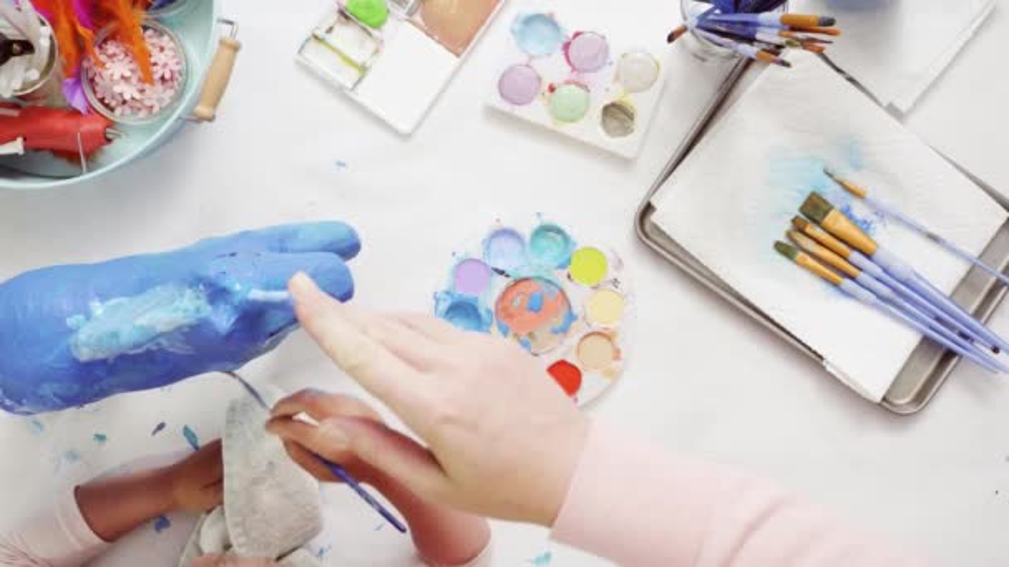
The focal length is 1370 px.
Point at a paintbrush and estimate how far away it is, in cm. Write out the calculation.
Location: (870, 299)
Opposite edges: (775, 244), (993, 370)
Size in the image = √((993 − 775)² + (370 − 244)²) = 252 px
Actual size ≈ 19.3 cm
Distance = focal length × actual size / size in the image = 1370 × 19.3 / 252 = 104.9 cm
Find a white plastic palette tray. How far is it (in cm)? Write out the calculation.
Location: (578, 82)
Opposite edges: (505, 53), (654, 111)
Size in the image = √((654 − 505)² + (111 − 53)²) = 160 px
Actual size ≈ 12.6 cm
Distance = focal length × actual size / size in the image = 1370 × 12.6 / 160 = 107.9 cm
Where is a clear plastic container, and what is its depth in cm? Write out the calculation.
Location: (133, 116)
Opposite edges: (95, 110), (185, 47)
Size in the image = √((185 − 95)² + (110 − 47)²) = 110 px
Actual size ≈ 8.1 cm
Distance = focal length × actual size / size in the image = 1370 × 8.1 / 110 = 100.9 cm
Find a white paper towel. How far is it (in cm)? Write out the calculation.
Location: (780, 179)
Opposite edges: (721, 123), (950, 289)
Size in the image = √((950 − 721)² + (289 − 123)²) = 283 px
Actual size ≈ 21.9 cm
Distance = focal length × actual size / size in the image = 1370 × 21.9 / 283 = 106.0 cm
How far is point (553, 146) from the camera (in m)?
1.082
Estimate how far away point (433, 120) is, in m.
1.078
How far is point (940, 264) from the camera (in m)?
1.065
